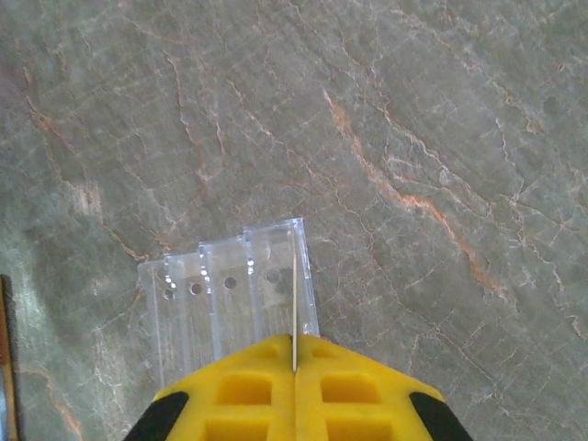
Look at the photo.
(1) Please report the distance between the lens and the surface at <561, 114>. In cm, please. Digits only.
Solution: 24.5
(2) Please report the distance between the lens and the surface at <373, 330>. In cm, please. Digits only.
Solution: 22.5
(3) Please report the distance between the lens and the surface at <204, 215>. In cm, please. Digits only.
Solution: 24.0
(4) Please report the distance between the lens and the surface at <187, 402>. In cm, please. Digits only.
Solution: 6.0
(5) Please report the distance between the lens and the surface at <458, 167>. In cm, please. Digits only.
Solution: 24.1
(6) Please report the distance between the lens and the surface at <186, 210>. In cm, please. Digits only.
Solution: 24.1
